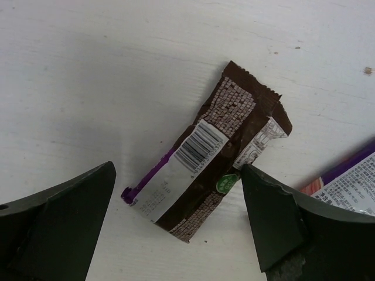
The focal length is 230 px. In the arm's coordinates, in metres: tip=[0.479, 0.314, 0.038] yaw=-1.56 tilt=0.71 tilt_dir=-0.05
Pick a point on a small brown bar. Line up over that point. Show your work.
Small brown bar: pixel (211, 155)
Where the gripper would land: (177, 169)
Error right in the image ≈ 0.020 m
Error up in the image ≈ 0.011 m
Image right, in the arm's axes = (cos(yaw), sin(yaw)) = (cos(-1.56), sin(-1.56)) = (0.011, -1.000)
Image up, in the arm's axes = (-sin(yaw), cos(yaw)) = (1.000, 0.011)
Move = error right · image right + error up · image up = 0.020 · (0.011, -1.000) + 0.011 · (1.000, 0.011) = (0.011, -0.020) m
Target = tip + move = (0.479, 0.314) + (0.011, -0.020) = (0.490, 0.294) m
Distance to move = √(0.011² + (-0.020)²) = 0.023 m
Already lined up (within 0.02 m)? 0.023 ≥ 0.02, so no
